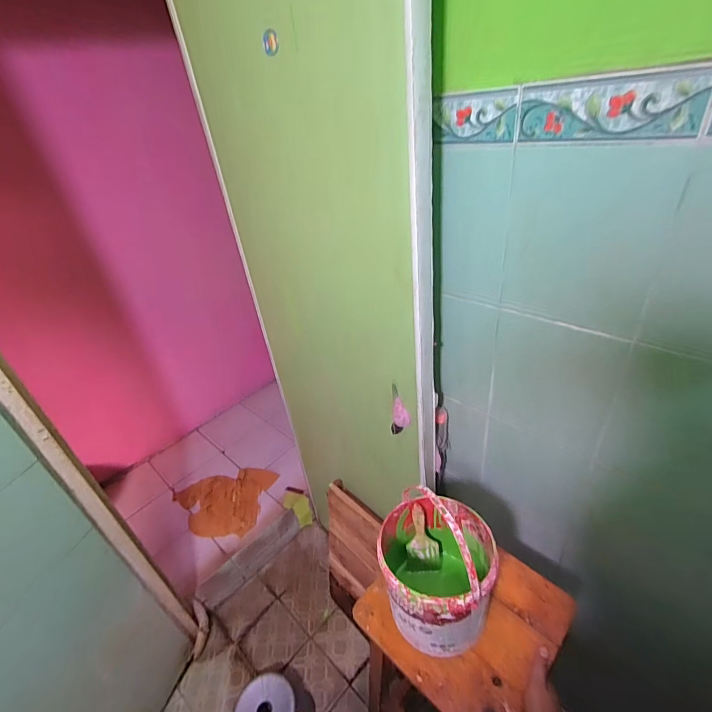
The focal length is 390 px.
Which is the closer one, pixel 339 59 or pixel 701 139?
pixel 701 139

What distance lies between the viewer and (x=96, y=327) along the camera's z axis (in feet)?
7.163

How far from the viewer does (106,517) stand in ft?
3.576

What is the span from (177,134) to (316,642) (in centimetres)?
240.2

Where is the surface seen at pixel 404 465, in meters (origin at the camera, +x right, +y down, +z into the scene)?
(0.123, 0.277, 0.982)

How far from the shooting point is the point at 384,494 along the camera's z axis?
116.4cm

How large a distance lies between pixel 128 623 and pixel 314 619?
700 mm

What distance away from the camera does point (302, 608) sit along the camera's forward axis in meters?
1.624

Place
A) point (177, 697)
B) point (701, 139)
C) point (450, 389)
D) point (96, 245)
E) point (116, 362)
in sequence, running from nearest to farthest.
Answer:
point (701, 139)
point (450, 389)
point (177, 697)
point (96, 245)
point (116, 362)

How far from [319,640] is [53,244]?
2.181m

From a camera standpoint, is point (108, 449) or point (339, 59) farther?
point (108, 449)

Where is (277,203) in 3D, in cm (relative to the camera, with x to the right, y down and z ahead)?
(-17.2, -33.5, 85.5)

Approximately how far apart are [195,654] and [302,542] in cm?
56.3

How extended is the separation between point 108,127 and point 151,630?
2116mm

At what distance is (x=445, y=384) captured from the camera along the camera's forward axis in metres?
0.885

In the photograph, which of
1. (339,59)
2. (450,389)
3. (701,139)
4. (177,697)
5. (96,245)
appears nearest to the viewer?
(701,139)

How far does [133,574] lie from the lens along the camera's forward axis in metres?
1.204

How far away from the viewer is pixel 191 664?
60.41 inches

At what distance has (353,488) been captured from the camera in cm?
131.0

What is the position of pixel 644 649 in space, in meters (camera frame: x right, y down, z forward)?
(0.634, 0.646, 0.856)

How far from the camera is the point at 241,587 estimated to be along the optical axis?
1.703m

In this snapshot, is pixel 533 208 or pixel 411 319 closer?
pixel 533 208

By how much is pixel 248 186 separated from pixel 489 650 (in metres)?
1.057
